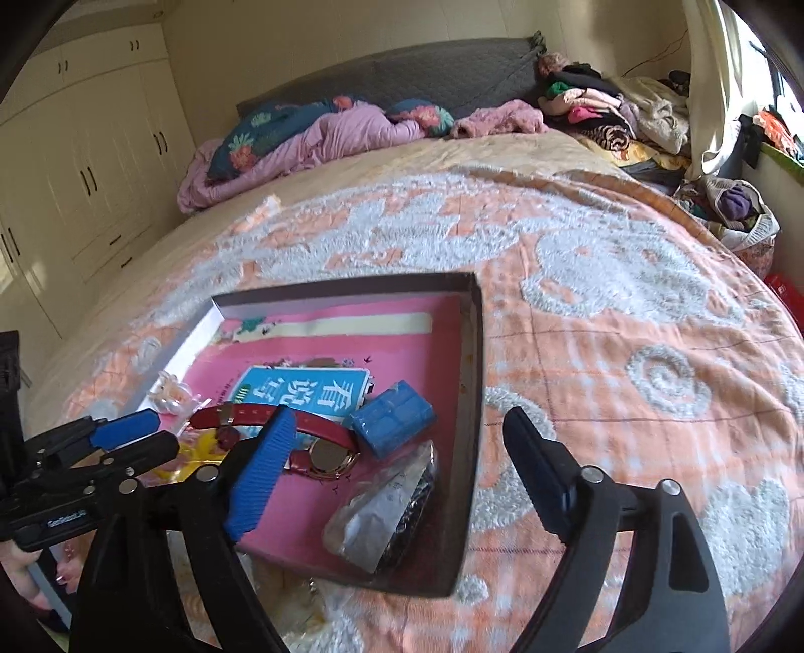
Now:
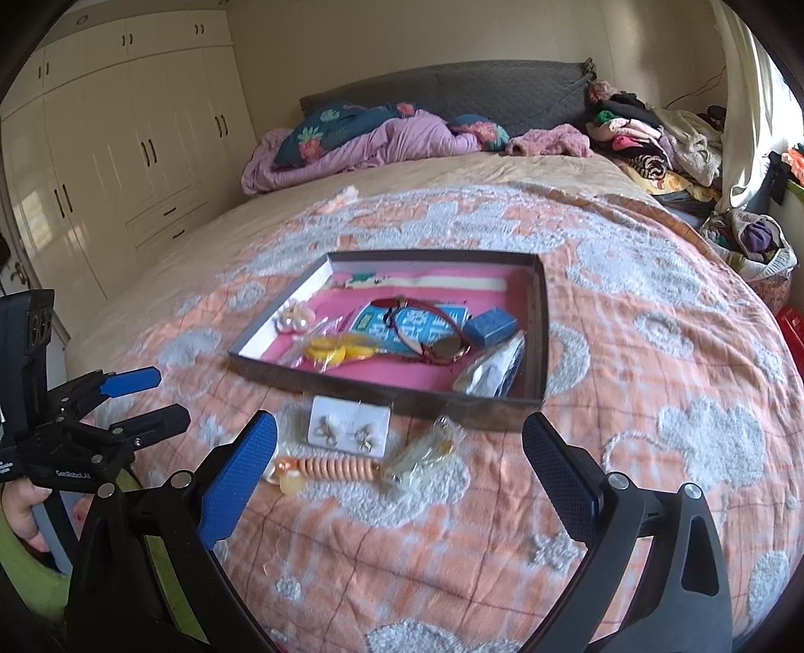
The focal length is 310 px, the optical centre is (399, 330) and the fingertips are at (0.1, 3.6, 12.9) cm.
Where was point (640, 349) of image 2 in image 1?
[639, 424]
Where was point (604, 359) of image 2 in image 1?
[581, 456]
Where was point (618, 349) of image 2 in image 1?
[605, 431]
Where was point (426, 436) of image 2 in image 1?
[288, 606]
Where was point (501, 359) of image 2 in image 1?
[390, 505]
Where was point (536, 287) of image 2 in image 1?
[473, 324]
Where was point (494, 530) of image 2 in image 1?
out of view
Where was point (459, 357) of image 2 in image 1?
[345, 468]
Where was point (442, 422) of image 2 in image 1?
[311, 587]
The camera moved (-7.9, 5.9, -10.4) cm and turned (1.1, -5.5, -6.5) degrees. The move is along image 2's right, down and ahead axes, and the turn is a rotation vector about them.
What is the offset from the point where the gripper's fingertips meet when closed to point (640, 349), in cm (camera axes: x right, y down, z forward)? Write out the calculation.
Match in image 1: (639, 424)
Lens distortion: too large to triangulate
Depth ~ 23.1 cm
Right of the camera ~ 23.2 cm
Down from the camera ~ 1.9 cm
From the fingertips = (right, down, depth) - fingertips = (23.2, 1.9, 23.1) - (0.1, 3.6, 12.9) = (23.1, -1.7, 10.2) cm
Between the fingers? no
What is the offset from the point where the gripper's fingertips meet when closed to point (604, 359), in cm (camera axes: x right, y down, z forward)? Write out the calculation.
Match in image 1: (581, 456)
Lens distortion: too large to triangulate
Depth ~ 23.5 cm
Right of the camera ~ 18.5 cm
Down from the camera ~ 2.7 cm
From the fingertips = (right, down, depth) - fingertips = (18.5, 2.7, 23.5) - (0.1, 3.6, 12.9) = (18.4, -0.9, 10.6) cm
Between the fingers? no
